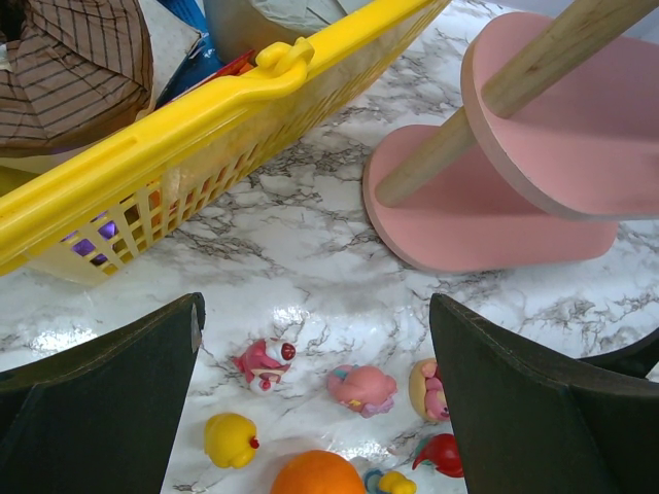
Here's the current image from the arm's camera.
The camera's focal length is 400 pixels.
How far from the surface at (452, 319) is the yellow basket @ (154, 144)?
Answer: 0.114 meters
Identify whichever of the yellow basket @ (154, 144) and the surface at (599, 361) lies farther from the camera.
Answer: The surface at (599, 361)
Depth of the surface at (601, 231) from the viewer?
Answer: 0.547 meters
Figure out whether the surface at (338, 111) or the surface at (452, 319) is nearer the camera.
Answer: The surface at (452, 319)
Depth estimate for the surface at (11, 119), please.
Answer: 0.153 meters
